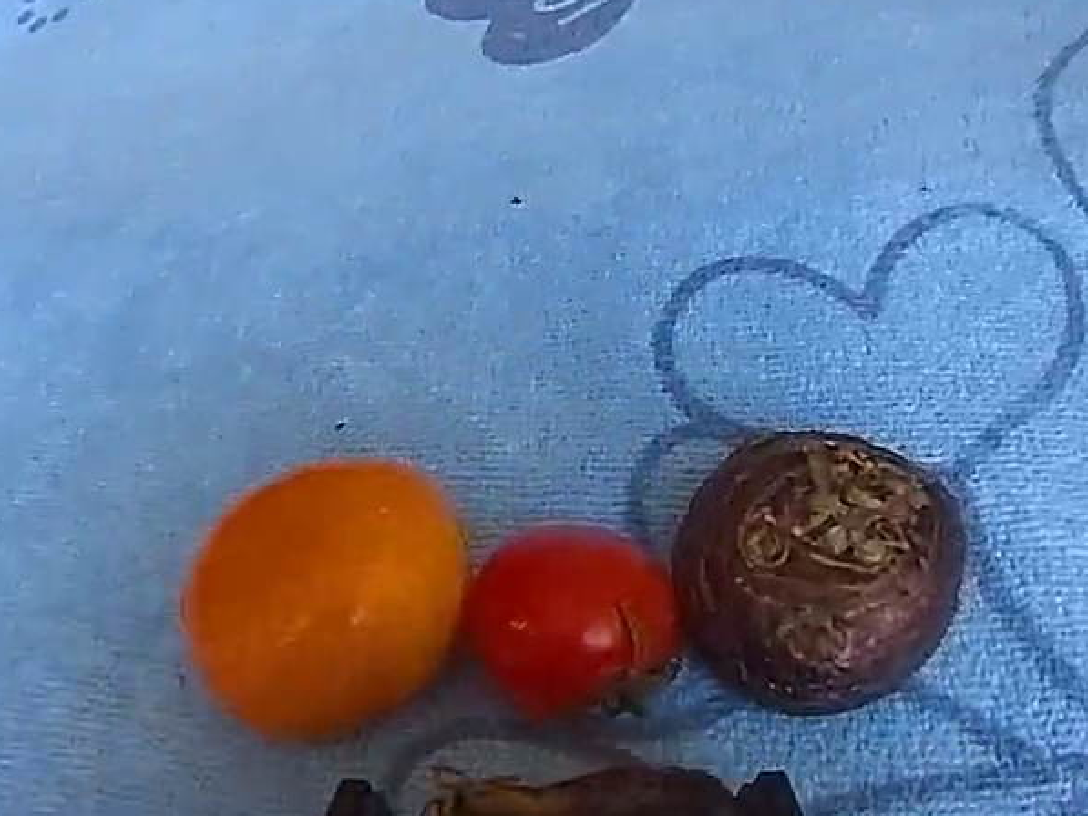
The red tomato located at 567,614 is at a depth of 0.14 metres.
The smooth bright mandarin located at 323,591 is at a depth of 0.14 metres.
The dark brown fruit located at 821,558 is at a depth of 0.14 metres.
